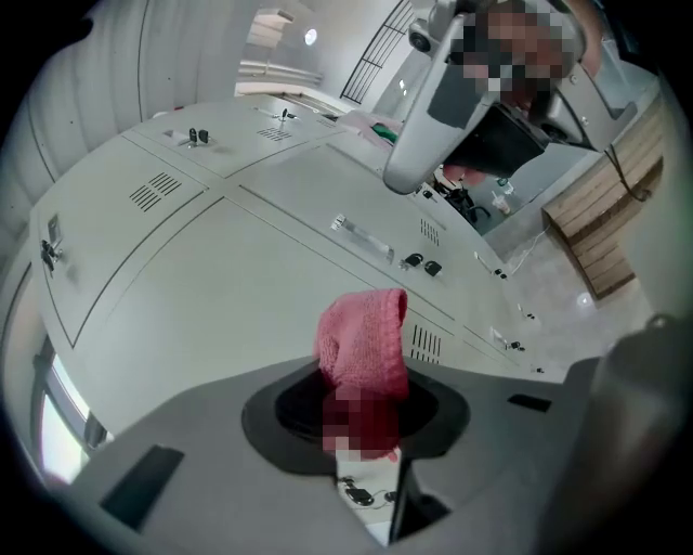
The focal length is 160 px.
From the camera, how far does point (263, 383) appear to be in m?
0.065

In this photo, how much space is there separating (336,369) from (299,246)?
0.151 metres

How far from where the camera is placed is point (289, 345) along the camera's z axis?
14.2 cm

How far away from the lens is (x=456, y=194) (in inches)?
47.20

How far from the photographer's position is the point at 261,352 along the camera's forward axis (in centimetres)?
12.8

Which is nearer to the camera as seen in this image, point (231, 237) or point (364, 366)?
point (364, 366)

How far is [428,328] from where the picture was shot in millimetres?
228

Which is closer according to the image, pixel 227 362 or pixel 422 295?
pixel 227 362

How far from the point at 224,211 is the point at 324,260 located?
143 millimetres

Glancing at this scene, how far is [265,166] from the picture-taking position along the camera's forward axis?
0.235m

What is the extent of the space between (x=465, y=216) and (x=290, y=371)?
1544 mm

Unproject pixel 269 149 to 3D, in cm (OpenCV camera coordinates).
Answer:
(-16.0, -25.6, 26.3)

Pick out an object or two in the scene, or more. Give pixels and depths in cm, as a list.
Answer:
- red cloth (366,336): 7.8 cm

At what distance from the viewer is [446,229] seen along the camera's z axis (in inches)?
17.38

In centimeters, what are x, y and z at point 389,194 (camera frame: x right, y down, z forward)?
(10.0, -19.6, 36.5)

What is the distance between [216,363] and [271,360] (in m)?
0.049

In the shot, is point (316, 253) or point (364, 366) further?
point (316, 253)

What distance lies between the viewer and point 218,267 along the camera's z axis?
14.1 cm
